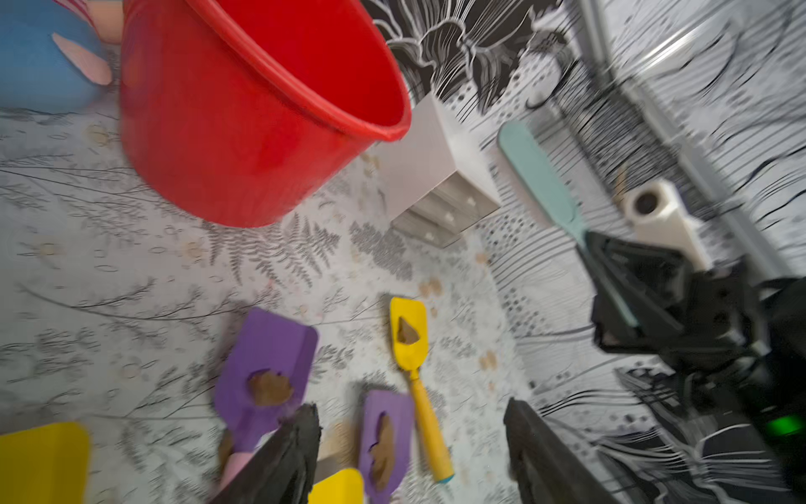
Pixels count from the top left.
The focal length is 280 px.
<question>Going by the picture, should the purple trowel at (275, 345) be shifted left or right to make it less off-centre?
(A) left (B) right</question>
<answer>B</answer>
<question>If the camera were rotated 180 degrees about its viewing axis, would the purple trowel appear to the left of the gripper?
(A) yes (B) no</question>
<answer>B</answer>
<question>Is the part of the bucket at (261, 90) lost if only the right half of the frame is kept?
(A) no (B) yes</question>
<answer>B</answer>
